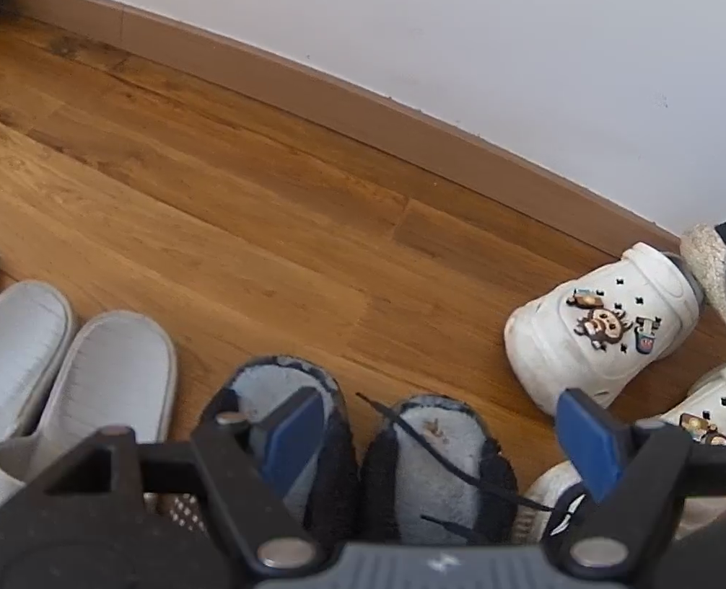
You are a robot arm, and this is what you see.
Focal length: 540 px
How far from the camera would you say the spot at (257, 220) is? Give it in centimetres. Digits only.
42.9
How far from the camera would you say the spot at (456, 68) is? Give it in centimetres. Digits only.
44.3
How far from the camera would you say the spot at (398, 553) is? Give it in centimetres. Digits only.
6.3
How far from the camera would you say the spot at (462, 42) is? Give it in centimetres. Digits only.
42.3
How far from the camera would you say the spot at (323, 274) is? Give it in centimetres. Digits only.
41.4
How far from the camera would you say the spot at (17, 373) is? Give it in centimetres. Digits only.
27.8
